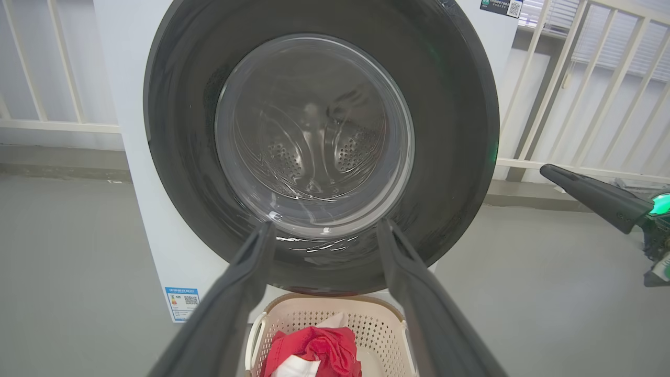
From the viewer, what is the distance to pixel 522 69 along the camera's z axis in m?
1.272

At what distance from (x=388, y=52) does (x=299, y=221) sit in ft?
1.028

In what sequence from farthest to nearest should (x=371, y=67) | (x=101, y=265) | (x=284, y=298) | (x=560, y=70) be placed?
(x=560, y=70) > (x=101, y=265) > (x=284, y=298) > (x=371, y=67)

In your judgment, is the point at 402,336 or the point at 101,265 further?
the point at 101,265

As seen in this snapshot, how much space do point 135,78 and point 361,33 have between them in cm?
32.1

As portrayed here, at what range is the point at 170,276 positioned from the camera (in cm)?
51.0

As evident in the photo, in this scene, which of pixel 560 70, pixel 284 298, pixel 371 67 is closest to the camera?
pixel 371 67

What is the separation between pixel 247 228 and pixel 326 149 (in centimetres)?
19.5

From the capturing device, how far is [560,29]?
1207 mm

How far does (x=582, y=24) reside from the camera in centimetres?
118.7

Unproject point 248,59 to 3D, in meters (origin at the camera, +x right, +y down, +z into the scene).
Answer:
(-0.120, -0.174, 0.355)

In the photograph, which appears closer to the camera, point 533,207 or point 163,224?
point 163,224

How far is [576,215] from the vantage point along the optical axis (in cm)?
135.4

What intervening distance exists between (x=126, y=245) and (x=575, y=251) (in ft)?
5.489

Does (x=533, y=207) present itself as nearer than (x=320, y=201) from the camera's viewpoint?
No

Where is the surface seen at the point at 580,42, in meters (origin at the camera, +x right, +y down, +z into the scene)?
(1.254, -0.723, 1.229)

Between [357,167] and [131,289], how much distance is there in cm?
69.2

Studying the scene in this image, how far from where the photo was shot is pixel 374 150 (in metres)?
0.441

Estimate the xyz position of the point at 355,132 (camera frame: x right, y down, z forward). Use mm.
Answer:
(35, -87, 437)

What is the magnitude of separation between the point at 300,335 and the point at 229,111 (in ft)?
1.238

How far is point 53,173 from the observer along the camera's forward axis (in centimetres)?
110.7

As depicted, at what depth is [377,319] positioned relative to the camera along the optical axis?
1.791 feet

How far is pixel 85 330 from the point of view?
21.53 inches
